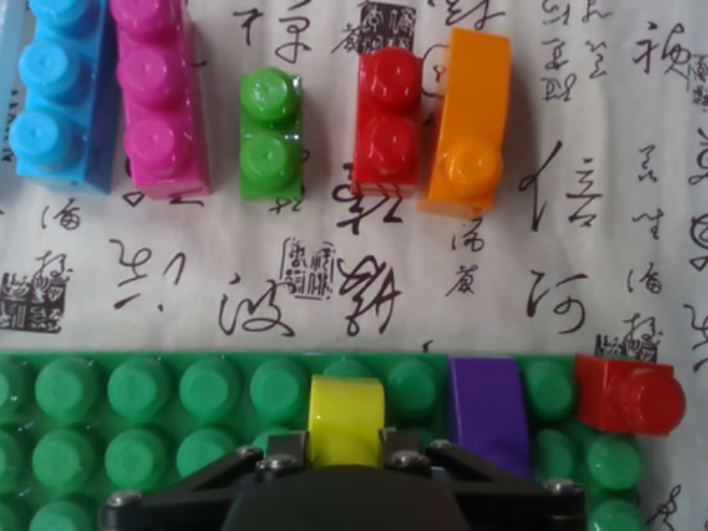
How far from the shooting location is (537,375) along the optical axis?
314 millimetres

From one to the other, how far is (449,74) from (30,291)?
0.236 metres

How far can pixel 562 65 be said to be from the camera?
1.200 feet

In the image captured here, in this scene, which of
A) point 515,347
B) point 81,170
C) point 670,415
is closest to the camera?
point 670,415

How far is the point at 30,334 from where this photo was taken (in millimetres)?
337

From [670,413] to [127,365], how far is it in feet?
0.770

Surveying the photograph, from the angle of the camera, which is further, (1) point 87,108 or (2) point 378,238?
(2) point 378,238

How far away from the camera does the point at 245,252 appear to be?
0.346 m

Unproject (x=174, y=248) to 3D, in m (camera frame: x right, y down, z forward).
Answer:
(-0.092, -0.009, 0.344)

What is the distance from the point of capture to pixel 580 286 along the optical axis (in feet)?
1.168

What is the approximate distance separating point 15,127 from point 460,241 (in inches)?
8.63

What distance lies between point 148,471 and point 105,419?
3.5 cm

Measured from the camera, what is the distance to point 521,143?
361 millimetres

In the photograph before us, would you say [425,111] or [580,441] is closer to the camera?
[580,441]

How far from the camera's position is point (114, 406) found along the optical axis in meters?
0.301

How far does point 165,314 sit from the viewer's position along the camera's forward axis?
341 mm

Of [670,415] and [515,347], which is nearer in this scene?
[670,415]

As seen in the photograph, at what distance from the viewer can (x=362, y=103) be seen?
1.041ft

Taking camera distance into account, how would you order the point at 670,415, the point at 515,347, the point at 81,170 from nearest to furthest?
the point at 670,415 → the point at 81,170 → the point at 515,347

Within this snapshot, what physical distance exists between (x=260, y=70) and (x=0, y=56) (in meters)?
0.132

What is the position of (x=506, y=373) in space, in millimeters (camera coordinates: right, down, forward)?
(70, 50, 306)

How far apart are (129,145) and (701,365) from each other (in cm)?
30.9

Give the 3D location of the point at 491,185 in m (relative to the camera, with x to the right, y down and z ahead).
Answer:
(0.063, -0.037, 0.305)
